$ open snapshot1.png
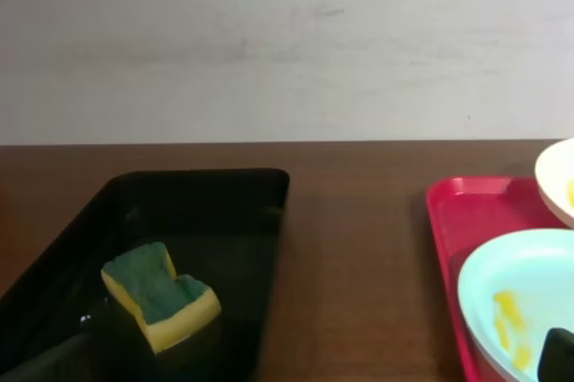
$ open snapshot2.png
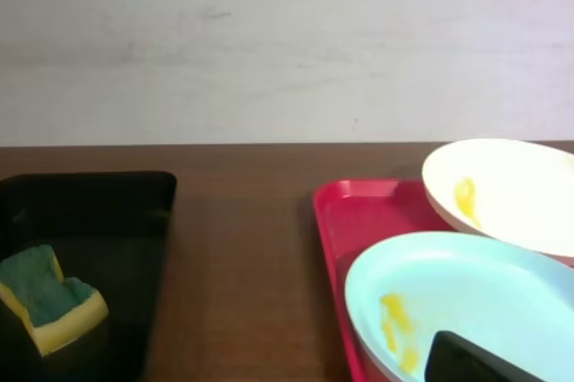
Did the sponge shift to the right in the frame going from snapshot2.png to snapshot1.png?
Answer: Yes.
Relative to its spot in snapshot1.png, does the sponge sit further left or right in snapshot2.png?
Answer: Left.
